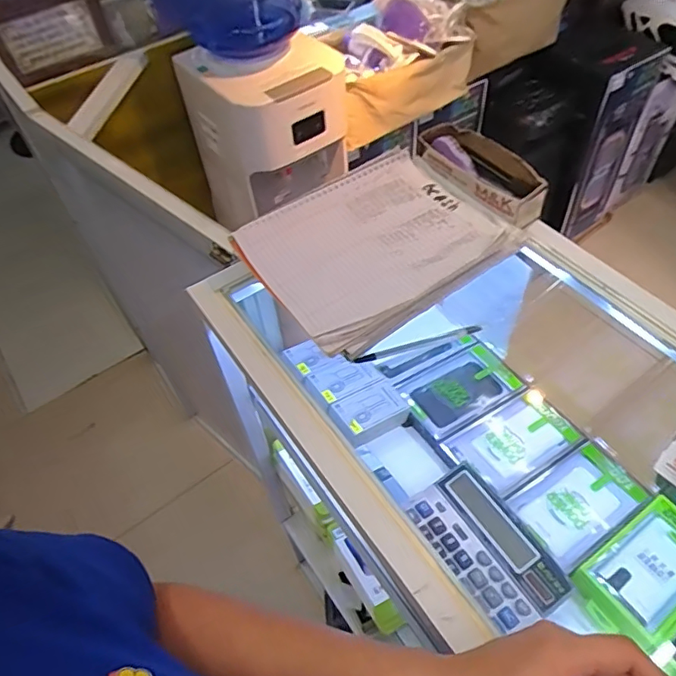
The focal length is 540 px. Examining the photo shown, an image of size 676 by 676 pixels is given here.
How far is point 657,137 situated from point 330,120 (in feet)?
4.697

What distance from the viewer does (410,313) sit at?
1.811 ft

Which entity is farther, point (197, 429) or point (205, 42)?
point (197, 429)

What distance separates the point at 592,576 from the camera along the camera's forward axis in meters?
0.623

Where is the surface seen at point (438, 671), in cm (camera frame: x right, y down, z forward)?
(6.4, 21.4, 34.7)

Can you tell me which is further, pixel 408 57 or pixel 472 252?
pixel 408 57

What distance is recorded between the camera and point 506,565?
62.8cm

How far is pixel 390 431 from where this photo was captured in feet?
2.532

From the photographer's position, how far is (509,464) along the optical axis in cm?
74.4

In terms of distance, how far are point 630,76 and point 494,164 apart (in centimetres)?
129.8

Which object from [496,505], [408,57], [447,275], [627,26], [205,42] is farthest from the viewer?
[627,26]

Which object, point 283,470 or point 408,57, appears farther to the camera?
point 408,57

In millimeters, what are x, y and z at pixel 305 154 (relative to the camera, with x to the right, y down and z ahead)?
(-77, -436, 1288)

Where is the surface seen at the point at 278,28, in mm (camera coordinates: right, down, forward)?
(-131, -679, 1187)

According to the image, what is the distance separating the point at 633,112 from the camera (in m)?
1.785

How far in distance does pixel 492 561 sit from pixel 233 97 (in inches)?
39.83

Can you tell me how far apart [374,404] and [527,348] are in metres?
0.295

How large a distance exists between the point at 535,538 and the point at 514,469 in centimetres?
11.1

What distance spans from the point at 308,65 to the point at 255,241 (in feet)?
2.485

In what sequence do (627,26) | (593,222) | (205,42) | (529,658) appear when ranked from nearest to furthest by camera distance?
(529,658) < (205,42) < (627,26) < (593,222)

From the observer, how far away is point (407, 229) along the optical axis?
613mm

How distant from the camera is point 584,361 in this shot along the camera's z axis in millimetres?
854

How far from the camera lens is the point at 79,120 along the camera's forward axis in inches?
61.93
